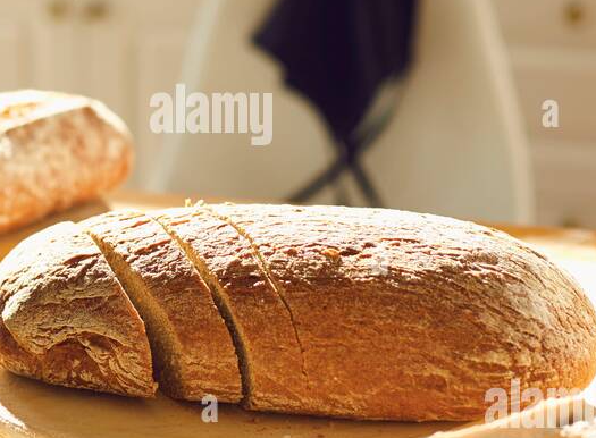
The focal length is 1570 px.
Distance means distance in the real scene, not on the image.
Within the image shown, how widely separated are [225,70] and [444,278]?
1114mm

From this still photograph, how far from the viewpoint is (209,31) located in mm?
2015

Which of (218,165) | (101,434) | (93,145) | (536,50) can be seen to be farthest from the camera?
(536,50)

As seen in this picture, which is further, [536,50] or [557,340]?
[536,50]

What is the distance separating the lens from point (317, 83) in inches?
79.4

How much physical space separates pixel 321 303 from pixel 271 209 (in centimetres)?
13

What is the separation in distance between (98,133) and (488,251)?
21.6 inches

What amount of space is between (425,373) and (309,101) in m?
1.17

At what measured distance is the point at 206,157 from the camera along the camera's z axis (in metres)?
1.92

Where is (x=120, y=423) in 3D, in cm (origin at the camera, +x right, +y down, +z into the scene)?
(-10, 12, 90)

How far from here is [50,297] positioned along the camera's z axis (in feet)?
3.06

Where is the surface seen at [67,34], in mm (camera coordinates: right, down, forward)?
(-451, -361, 3038)

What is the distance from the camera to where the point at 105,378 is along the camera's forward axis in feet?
3.04

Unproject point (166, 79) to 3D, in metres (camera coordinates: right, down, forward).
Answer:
(-0.25, -0.27, 3.01)

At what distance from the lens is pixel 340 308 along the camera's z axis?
0.91m

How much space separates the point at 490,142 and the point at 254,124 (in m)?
0.31

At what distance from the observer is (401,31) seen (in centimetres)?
201

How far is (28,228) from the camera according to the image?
1352mm

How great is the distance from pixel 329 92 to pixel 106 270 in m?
1.13

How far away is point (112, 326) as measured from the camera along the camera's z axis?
0.91 metres

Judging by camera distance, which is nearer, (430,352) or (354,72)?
(430,352)

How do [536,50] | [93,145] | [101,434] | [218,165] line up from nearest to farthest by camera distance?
[101,434] → [93,145] → [218,165] → [536,50]

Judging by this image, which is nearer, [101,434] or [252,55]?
[101,434]
